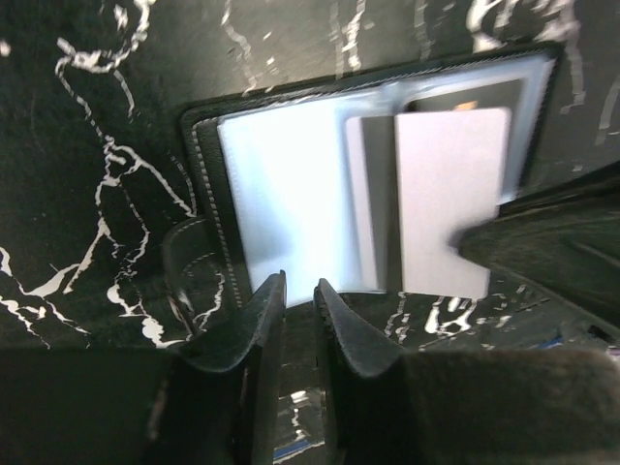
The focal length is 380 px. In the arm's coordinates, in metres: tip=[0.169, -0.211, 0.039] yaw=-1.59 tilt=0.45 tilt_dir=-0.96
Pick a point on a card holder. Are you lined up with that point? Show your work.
Card holder: pixel (242, 220)
Going straight down, the gripper lands at: (281, 251)
Gap right in the picture ≈ -0.015 m
Gap up in the picture ≈ 0.018 m
Picture right, in the arm's axes = (cos(yaw), sin(yaw)) = (cos(-1.59), sin(-1.59)) = (-0.019, -1.000)
Picture up, in the arm's axes = (-sin(yaw), cos(yaw)) = (1.000, -0.019)
Move = gap right · picture right + gap up · picture up = -0.015 · (-0.019, -1.000) + 0.018 · (1.000, -0.019) = (0.018, 0.015) m
Target = tip + move = (0.169, -0.211) + (0.018, 0.015) = (0.187, -0.196) m
Distance to move = √(0.018² + 0.015²) = 0.023 m
Lined up (within 0.02 m)? 0.023 ≥ 0.02, so no
